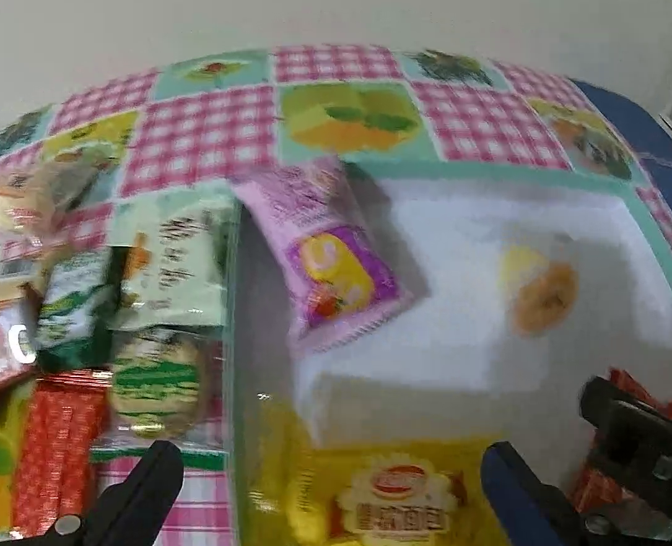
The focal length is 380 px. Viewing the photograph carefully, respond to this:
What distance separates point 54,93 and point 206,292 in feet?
1.285

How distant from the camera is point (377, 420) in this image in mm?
164

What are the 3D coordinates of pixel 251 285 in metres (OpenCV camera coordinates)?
(-0.045, 0.006, 0.198)

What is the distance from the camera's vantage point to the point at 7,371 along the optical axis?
0.496 ft

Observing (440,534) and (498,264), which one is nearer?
(440,534)

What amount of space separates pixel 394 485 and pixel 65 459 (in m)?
0.159

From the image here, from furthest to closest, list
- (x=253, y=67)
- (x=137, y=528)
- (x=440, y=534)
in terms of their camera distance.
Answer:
(x=253, y=67)
(x=440, y=534)
(x=137, y=528)

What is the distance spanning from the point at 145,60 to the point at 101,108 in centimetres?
8.0

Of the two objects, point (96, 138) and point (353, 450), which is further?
point (96, 138)

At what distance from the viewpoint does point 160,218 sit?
0.785 feet

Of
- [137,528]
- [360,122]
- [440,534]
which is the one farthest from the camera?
[360,122]

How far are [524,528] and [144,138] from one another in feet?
1.152

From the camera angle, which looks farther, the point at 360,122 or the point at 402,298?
the point at 360,122

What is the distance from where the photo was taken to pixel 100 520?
58 millimetres

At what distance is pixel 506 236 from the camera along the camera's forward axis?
229mm

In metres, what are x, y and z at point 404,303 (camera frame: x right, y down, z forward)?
(0.036, 0.016, 0.199)

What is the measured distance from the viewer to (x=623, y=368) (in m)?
0.178

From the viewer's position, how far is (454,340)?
7.36 inches

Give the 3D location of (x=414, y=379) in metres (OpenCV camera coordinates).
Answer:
(0.038, 0.051, 0.175)

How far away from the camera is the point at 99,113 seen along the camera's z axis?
1.015 ft

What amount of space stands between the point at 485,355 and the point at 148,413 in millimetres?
166

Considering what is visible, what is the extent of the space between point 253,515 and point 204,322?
97 millimetres

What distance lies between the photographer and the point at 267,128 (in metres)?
0.284
